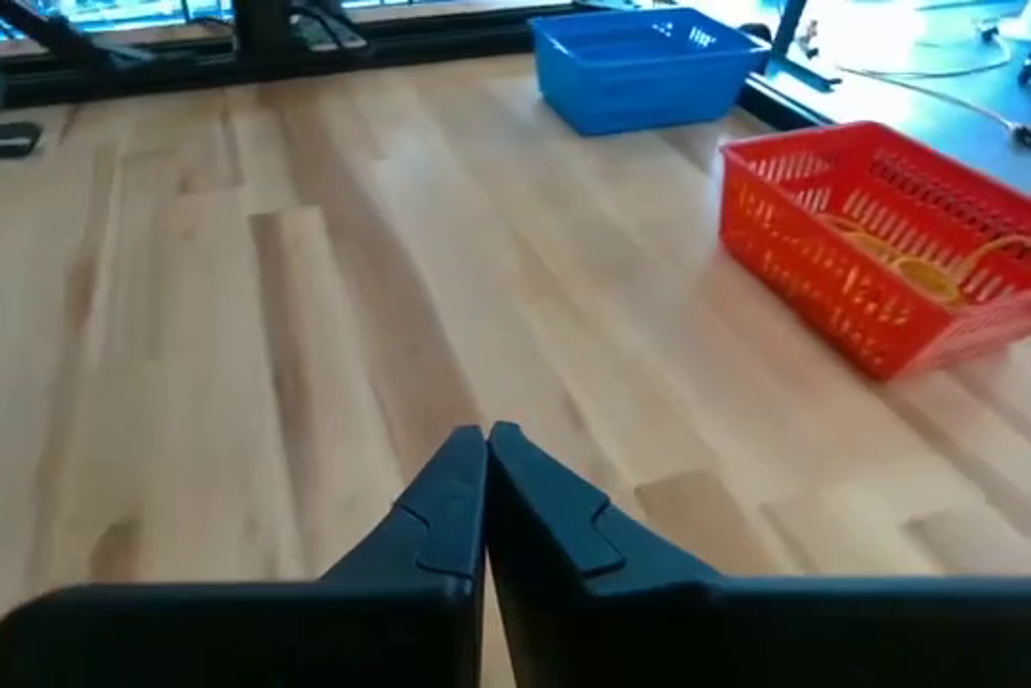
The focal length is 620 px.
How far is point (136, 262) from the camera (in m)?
0.358
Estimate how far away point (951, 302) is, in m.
0.309
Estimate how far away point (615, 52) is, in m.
0.532
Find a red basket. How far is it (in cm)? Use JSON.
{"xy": [816, 180], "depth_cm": 37.4}
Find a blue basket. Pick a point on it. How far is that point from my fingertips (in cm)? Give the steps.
Where the fingertips would meet: pixel (493, 450), depth: about 10.9 cm
Blue basket: pixel (642, 67), depth: about 43.7 cm
Forward = object depth - fingertip depth = 43.7 - 10.9 = 32.8 cm
Right of the fingertips: about 13.7 cm
Down from the fingertips: about -21.4 cm
Total distance = sqrt(forward^2 + right^2 + down^2) = sqrt(32.8^2 + 13.7^2 + (-21.4)^2) = 41.5 cm
